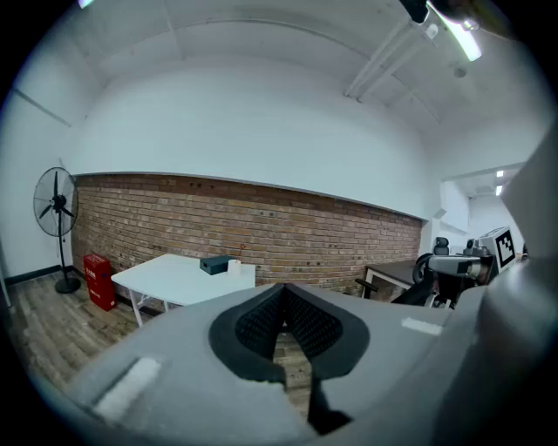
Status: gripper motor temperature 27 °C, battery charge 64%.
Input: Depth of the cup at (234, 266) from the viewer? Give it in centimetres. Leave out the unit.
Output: 81.0
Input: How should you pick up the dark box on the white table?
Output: I should open my jaws around two opposite sides of it, close them gently, and lift it straight up without knocking the white item beside it.
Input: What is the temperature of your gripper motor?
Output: My gripper motor is at 27 °C.
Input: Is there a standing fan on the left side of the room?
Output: Yes, a black standing fan is on the left side of the room.
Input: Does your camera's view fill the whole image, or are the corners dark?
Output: The corners are dark, as the wide-angle lens leaves a black border around the view.
